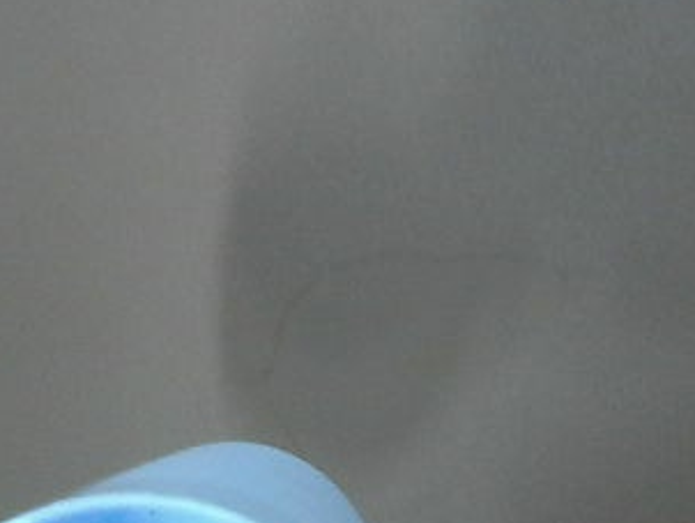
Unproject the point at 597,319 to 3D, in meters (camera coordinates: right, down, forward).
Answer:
(0.064, 0.014, 0.279)

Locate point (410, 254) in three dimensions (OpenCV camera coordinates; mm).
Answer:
(17, -2, 289)

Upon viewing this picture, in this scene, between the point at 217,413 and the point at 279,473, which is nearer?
the point at 279,473

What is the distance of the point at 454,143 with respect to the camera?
28.7 centimetres

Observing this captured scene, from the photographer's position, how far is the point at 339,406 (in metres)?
0.29

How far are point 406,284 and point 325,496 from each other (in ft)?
0.30

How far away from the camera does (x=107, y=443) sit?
0.31 meters

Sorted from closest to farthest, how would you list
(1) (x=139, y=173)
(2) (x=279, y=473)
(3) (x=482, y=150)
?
(2) (x=279, y=473) < (3) (x=482, y=150) < (1) (x=139, y=173)

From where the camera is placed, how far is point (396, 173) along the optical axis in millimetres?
290

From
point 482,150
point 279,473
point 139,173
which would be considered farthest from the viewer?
point 139,173

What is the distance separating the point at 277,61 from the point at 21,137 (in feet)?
0.27

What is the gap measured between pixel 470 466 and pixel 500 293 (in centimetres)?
4.5

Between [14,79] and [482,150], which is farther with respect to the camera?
[14,79]

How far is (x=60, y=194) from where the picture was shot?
0.31 meters

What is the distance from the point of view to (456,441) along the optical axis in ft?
0.94

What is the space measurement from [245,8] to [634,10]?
0.353 ft

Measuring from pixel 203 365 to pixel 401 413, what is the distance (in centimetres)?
5.7

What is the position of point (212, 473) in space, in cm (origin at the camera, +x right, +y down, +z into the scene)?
(-2.4, 3.7, 19.4)

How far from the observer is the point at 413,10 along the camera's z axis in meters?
0.29

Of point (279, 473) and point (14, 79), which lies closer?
point (279, 473)

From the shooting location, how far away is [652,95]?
0.28m

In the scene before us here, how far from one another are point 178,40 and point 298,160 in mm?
51

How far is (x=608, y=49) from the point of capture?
27.8cm
